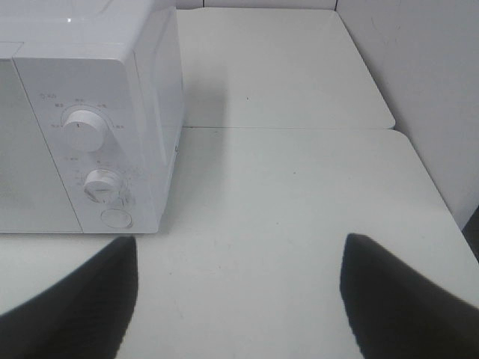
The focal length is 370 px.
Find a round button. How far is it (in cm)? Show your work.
Pixel: (84, 130)
Edge pixels: (75, 149), (93, 113)
Apparent span = √((93 − 75)² + (149 − 113)²) = 40 px
Real span ≈ 3.9 cm
Distance = focal length × real span / apparent span = 370 × 3.9 / 40 = 36.1 cm
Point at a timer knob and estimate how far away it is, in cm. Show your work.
Pixel: (103, 185)
Edge pixels: (85, 180), (121, 192)
Apparent span = √((121 − 85)² + (192 − 180)²) = 38 px
Real span ≈ 3.8 cm
Distance = focal length × real span / apparent span = 370 × 3.8 / 38 = 37.0 cm
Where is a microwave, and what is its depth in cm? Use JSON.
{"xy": [92, 102], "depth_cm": 33.9}
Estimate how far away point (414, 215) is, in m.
0.523
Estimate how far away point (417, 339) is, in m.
0.077
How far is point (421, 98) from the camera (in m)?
0.609
